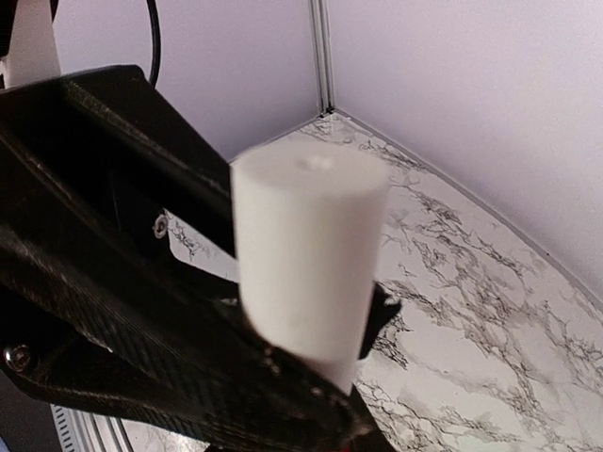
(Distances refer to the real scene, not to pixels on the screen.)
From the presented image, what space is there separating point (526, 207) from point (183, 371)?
628 mm

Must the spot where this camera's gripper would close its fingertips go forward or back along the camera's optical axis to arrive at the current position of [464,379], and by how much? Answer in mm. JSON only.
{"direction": "forward", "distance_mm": 265}

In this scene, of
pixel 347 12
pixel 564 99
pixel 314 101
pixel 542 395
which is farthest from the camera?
pixel 314 101

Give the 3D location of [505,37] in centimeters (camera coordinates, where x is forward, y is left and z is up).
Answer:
(37.1, -32.7, 28.7)

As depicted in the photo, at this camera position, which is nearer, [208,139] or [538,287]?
[538,287]

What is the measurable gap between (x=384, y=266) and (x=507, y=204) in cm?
28.0

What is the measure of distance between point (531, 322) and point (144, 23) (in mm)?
834

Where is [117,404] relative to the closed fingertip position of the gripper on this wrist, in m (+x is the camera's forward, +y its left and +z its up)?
(-0.044, 0.035, 0.017)

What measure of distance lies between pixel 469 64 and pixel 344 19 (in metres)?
0.323

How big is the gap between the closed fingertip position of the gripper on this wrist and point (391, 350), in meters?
0.359

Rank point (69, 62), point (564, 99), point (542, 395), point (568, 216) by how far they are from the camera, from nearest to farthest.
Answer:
point (542, 395)
point (564, 99)
point (568, 216)
point (69, 62)

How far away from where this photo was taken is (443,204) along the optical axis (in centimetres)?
55.9

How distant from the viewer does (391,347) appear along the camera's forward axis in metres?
0.408

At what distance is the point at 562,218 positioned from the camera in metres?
0.422

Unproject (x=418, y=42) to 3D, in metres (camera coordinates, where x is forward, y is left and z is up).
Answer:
(0.517, -0.236, 0.339)

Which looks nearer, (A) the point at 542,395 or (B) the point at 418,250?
(A) the point at 542,395

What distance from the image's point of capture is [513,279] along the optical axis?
43.9 centimetres

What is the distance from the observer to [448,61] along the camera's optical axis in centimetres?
48.8

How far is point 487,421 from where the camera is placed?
1.031ft

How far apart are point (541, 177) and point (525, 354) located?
0.289m

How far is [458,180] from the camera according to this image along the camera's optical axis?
0.605 m

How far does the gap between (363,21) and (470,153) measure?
0.358 meters

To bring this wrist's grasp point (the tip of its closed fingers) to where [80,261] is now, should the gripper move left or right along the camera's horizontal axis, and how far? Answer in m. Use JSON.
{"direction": "left", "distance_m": 0.029}

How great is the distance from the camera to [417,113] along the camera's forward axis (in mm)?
616

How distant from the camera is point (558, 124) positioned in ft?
1.204

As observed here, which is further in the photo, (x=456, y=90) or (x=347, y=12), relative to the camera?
(x=347, y=12)

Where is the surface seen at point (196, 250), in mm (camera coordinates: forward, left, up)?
(567, 174, -48)
